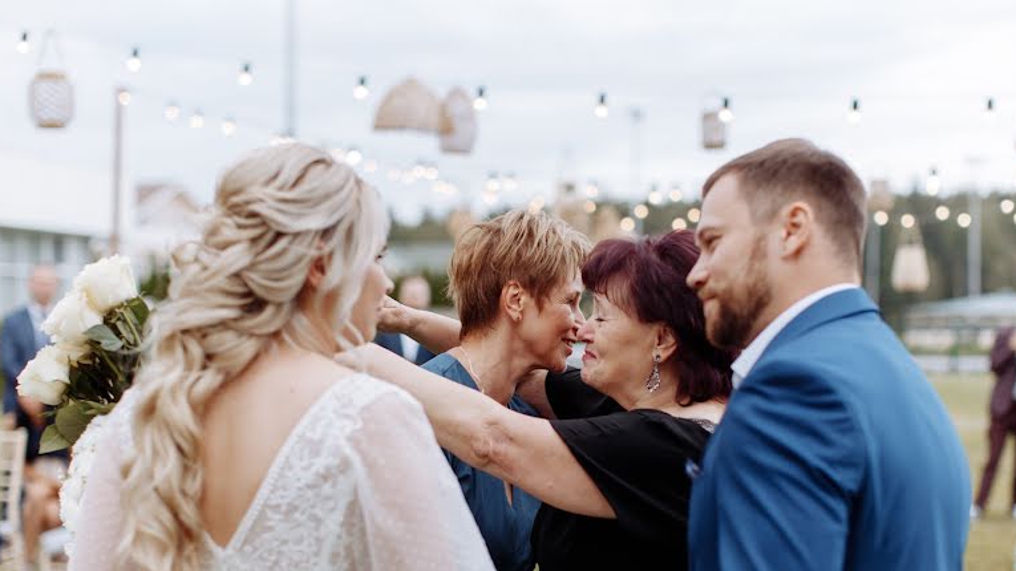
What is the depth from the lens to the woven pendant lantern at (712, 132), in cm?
1289.1
